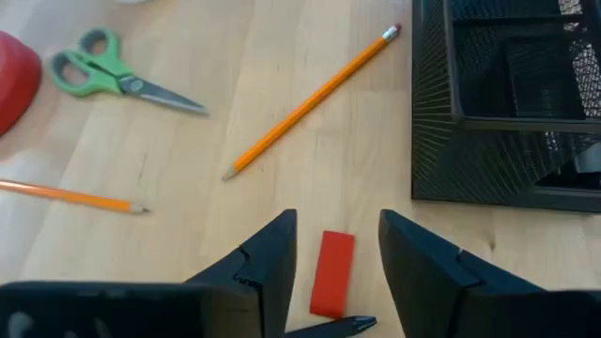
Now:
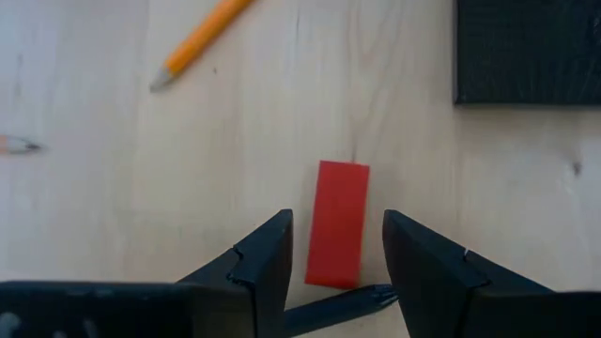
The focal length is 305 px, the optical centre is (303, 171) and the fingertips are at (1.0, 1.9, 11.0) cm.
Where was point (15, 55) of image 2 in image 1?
[141, 154]
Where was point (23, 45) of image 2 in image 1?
[148, 148]
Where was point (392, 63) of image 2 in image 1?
[373, 172]
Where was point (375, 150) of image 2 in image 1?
[359, 228]
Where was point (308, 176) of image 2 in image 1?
[315, 241]
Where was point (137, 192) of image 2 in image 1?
[206, 245]
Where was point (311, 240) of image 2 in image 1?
[314, 282]
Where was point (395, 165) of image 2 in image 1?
[372, 238]
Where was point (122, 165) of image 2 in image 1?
[199, 227]
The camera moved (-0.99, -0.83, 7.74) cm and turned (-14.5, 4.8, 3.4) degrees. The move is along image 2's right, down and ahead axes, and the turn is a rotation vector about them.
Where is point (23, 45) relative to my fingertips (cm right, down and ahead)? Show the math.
In image 1: (148, 148)
Lens distortion: small
Without the rotation = (148, 148) rotated by (14.5, -4.8, -3.4) degrees = (102, 75)
Shift in x = 102 - 23 = 79 px
Pixels from centre = 102 - 303 = -201 px
Depth = (focal length · move right - pixels from centre · move ahead) / shift = (305 · (-0.99) - (-201) · 7.74) / 79 = (-301.95 - (-1555.74)) / 79 = 1253.79 / 79 = 15.9 cm
Right of the camera ≈ -14.7 cm
Down from the camera ≈ -6.7 cm
From the fingertips = (right, down, depth) - fingertips = (-14.7, -6.7, 15.9) - (1.0, 1.9, 11.0) = (-15.7, -8.6, 4.9) cm
Between the fingers? no
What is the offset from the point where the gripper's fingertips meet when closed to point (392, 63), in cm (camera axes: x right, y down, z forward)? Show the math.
In image 1: (373, 172)
Lens distortion: small
Without the rotation = (373, 172) rotated by (14.5, -4.8, -3.4) degrees = (346, 90)
Shift in x = 346 - 392 = -46 px
Pixels from centre = 346 - 303 = 43 px
Depth = (focal length · move right - pixels from centre · move ahead) / shift = (305 · (-0.99) - 43 · 7.74) / (-46) = (-301.95 - 332.82) / (-46) = -634.77 / (-46) = 13.8 cm
Right of the camera = (x - centre x) · depth / focal length = (392 - 303) · 13.8 / 305 = 4.0 cm
Down from the camera = (y - centre y) · depth / focal length = (63 - 171) · 13.8 / 305 = -4.9 cm
From the fingertips = (right, down, depth) - fingertips = (4.0, -4.9, 13.8) - (1.0, 1.9, 11.0) = (3.0, -6.8, 2.8) cm
Between the fingers? no
